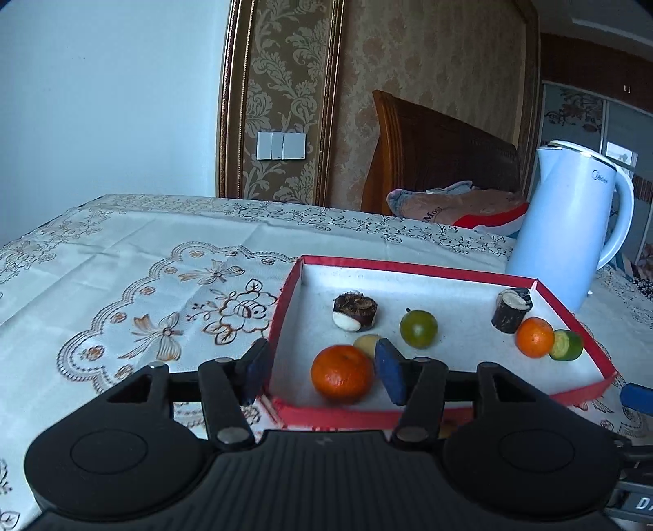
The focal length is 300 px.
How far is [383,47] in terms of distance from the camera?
40.52 inches

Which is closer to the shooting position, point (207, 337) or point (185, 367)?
point (185, 367)

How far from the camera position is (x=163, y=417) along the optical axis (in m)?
0.060

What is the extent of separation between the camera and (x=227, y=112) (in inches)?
30.05

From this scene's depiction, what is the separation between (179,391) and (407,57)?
1.526 meters

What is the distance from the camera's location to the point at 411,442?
2.27 inches

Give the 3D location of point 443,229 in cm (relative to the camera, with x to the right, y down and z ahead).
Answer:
(24.5, -8.7, 59.3)

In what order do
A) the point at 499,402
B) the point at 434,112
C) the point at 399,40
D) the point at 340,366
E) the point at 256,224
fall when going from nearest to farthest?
the point at 499,402
the point at 340,366
the point at 256,224
the point at 399,40
the point at 434,112

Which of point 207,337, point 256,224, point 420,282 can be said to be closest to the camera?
point 207,337

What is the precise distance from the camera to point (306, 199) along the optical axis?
107.4 cm

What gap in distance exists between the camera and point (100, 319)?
24.2cm

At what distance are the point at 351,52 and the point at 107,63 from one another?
0.870 meters

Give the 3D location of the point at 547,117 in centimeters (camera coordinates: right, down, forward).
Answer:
(261.0, -180.6, 250.9)

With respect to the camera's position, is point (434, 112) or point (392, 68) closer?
point (392, 68)

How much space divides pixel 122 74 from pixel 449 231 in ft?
3.186

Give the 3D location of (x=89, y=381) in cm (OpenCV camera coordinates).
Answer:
(-18.5, 8.6, 17.7)

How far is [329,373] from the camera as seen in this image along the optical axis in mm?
191

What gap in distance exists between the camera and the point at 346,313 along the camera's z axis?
26.5 centimetres

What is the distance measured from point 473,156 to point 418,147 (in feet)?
1.946

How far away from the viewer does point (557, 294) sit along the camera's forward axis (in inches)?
13.44

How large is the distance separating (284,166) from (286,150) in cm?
5.7

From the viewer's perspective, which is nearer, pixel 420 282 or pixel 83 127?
pixel 420 282

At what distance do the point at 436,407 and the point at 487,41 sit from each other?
239.4cm
